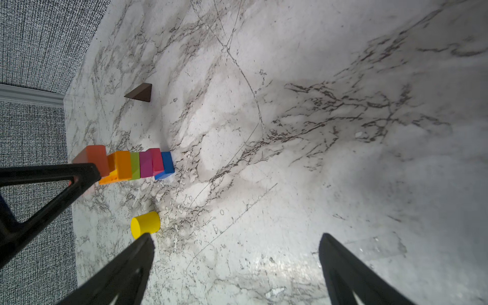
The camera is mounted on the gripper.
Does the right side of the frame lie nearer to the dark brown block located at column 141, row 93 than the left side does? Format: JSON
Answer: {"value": "no"}
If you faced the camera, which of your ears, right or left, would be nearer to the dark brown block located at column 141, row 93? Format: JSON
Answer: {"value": "right"}
